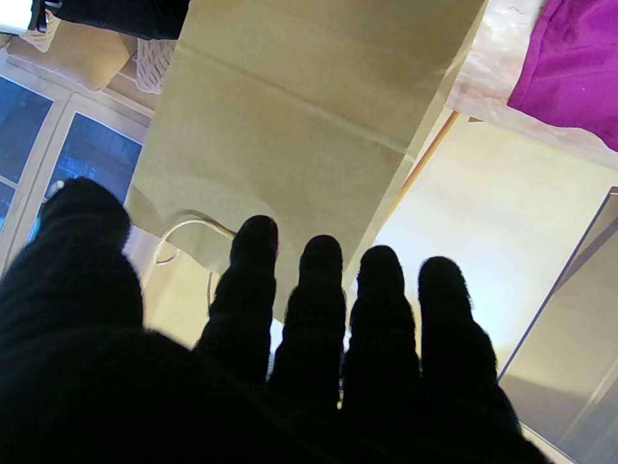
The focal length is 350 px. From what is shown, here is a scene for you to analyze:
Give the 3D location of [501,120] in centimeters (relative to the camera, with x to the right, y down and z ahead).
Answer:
(27.8, -16.2, 52.1)

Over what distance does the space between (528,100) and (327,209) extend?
0.280 meters

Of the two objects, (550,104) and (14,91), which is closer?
(550,104)

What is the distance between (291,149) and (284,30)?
0.284ft

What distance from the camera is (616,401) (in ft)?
1.910

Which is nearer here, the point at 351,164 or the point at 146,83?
the point at 351,164

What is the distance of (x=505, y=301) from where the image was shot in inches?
24.49

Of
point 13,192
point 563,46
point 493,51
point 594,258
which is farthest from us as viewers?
point 13,192

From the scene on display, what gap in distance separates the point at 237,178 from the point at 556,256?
0.569 meters

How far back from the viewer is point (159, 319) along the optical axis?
755mm

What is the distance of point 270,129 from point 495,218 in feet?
1.634

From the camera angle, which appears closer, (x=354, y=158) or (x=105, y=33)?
(x=354, y=158)

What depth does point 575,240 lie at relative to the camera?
1.928 feet

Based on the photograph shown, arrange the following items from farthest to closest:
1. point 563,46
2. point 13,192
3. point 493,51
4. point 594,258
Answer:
point 13,192
point 594,258
point 493,51
point 563,46

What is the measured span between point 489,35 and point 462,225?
393 mm

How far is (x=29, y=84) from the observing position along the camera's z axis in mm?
739

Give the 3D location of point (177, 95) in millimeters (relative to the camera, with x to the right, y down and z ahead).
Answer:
(-111, -115, 289)

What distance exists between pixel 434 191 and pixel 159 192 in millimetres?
497

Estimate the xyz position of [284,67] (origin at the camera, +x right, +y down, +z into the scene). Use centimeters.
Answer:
(-1.8, -12.2, 25.8)

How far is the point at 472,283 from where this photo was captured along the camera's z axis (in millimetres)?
634

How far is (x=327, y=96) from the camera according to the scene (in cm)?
25.0

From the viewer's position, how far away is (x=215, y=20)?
273 millimetres

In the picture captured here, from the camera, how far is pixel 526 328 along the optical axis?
616 mm
